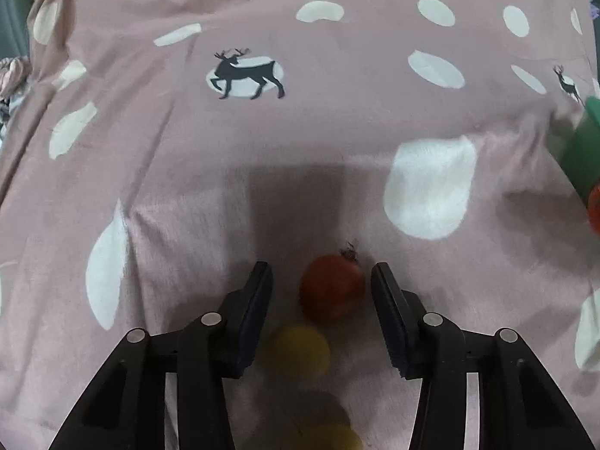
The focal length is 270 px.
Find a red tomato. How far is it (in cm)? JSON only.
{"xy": [332, 287], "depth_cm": 10.0}
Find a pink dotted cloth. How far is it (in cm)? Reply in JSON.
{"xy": [324, 121], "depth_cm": 17.8}
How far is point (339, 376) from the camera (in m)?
0.100
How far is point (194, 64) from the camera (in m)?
0.216
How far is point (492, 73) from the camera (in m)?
0.265
